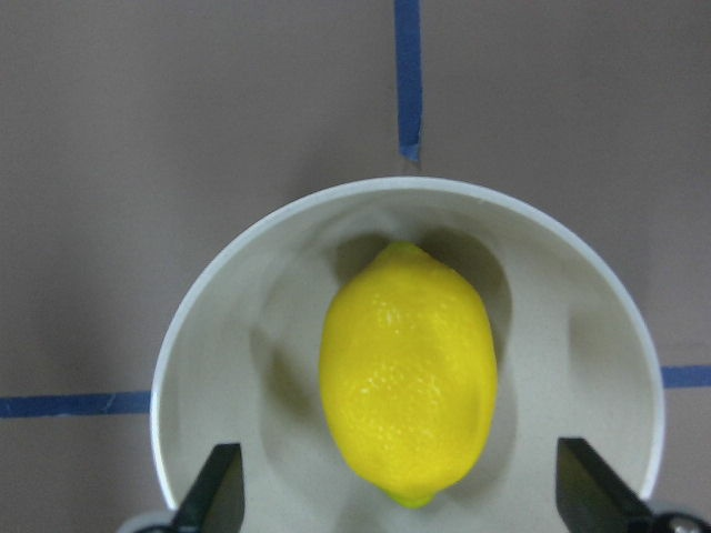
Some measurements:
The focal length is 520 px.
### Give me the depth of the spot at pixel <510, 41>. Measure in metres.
It's about 0.201 m away.

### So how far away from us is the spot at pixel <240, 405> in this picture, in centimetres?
Close to 19.6 cm.

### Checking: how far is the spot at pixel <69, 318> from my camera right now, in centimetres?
Roughly 22.6 cm.

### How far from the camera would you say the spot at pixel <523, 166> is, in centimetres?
That's 20.8 cm.

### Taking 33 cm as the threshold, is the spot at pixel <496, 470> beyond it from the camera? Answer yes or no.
no

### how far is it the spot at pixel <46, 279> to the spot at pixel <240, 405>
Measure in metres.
I'd say 0.106 m.

